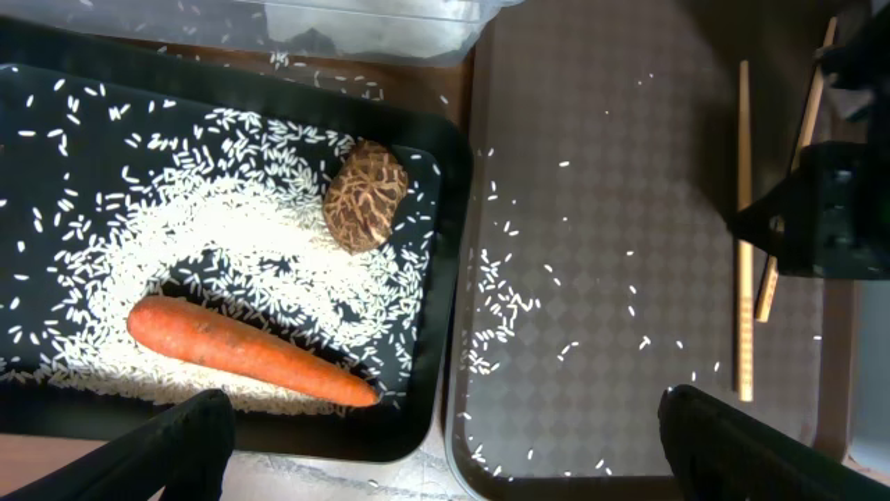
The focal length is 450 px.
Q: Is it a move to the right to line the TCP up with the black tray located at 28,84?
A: no
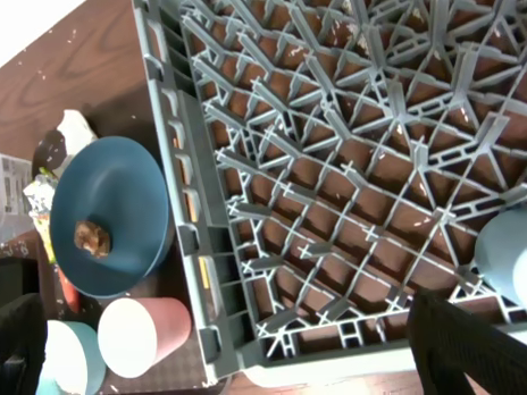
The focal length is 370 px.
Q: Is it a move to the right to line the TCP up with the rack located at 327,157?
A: yes
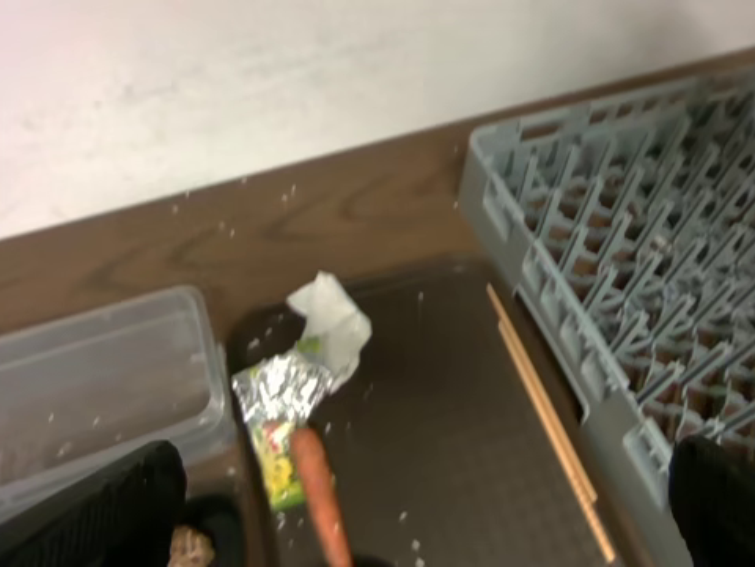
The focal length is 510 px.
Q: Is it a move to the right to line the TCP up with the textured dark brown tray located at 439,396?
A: yes
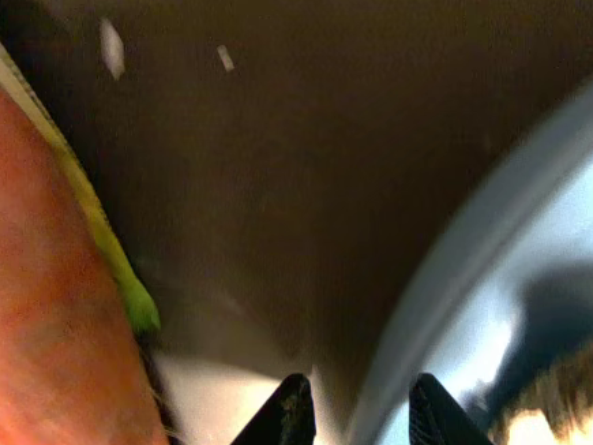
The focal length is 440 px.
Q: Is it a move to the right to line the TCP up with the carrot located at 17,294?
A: no
